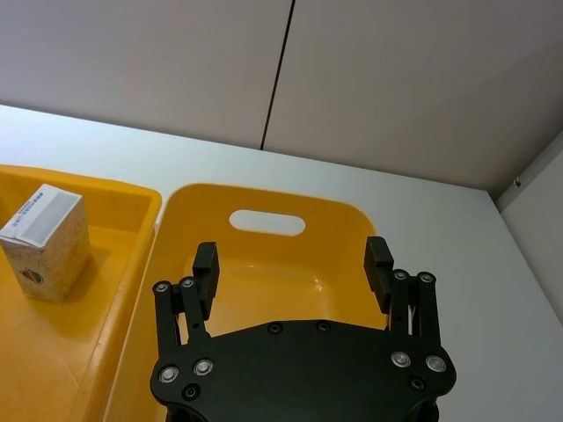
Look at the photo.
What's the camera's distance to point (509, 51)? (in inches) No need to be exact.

18

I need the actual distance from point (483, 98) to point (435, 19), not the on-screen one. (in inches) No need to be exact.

6

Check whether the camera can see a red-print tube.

No.

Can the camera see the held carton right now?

No.

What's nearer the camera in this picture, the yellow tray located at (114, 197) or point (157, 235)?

point (157, 235)

